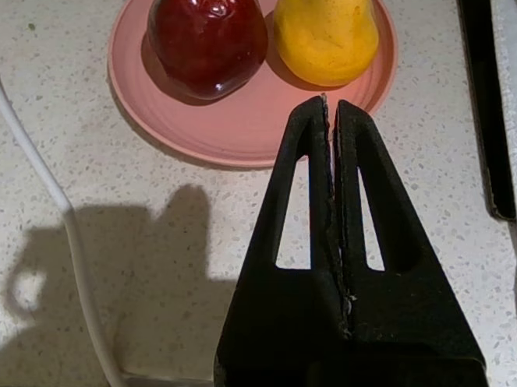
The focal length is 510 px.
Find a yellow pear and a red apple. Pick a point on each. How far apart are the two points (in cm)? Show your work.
Yellow pear: at (324, 13), depth ≈ 30.2 cm
Red apple: at (206, 15), depth ≈ 28.9 cm
Difference in the image plane ≈ 6.8 cm
Depth difference = 30.2 − 28.9 = 1.3 cm
Total distance = √(difference in the image plane² + depth difference²) = √(6.8² + 1.3²) = 6.9 cm
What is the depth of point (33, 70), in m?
0.37
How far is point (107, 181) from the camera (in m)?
0.33
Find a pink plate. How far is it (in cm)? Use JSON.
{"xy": [227, 131], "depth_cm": 34.3}
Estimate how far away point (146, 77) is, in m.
0.36
